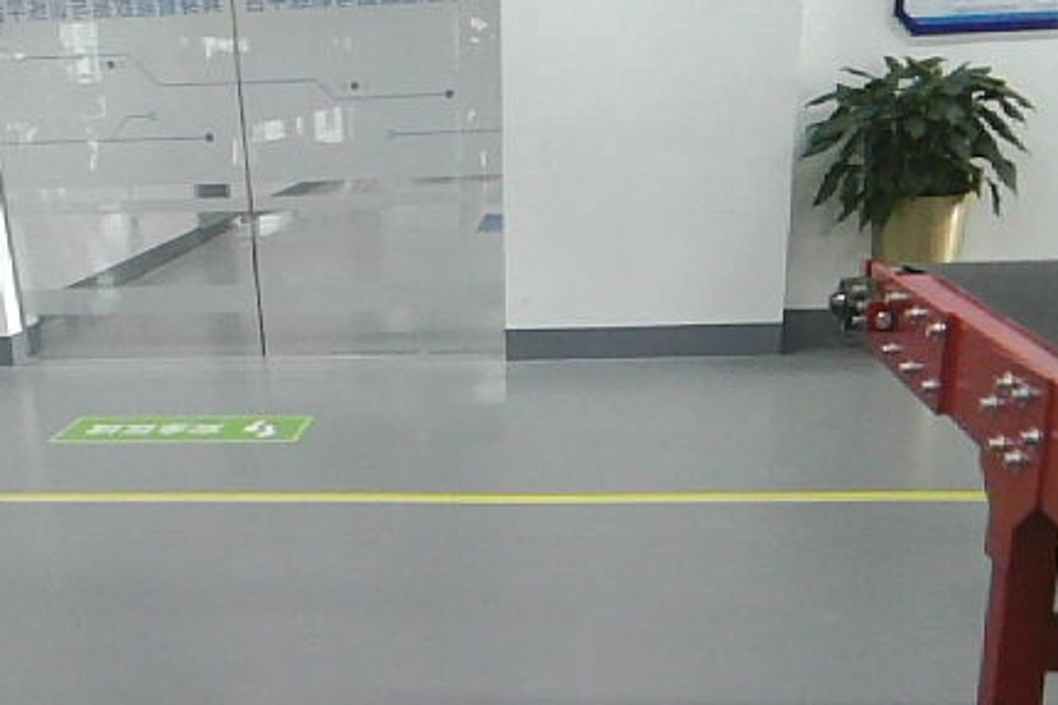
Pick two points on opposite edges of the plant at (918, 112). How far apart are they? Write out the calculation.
True span ≈ 42.6 cm
Endpoints: (918, 60), (918, 195)
Span in the image = 195 - 60 = 135 px
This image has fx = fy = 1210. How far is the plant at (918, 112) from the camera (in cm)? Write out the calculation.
Distance from the camera = focal length * true span / span in the image = 1210 * 42.6 / 135 = 381.8 cm
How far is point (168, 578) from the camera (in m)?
2.520
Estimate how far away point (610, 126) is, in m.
3.914
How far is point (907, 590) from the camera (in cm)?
229.7
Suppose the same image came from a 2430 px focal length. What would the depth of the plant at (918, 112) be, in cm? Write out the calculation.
Distance from the camera = focal length * true span / span in the image = 2430 * 42.6 / 135 = 766.8 cm
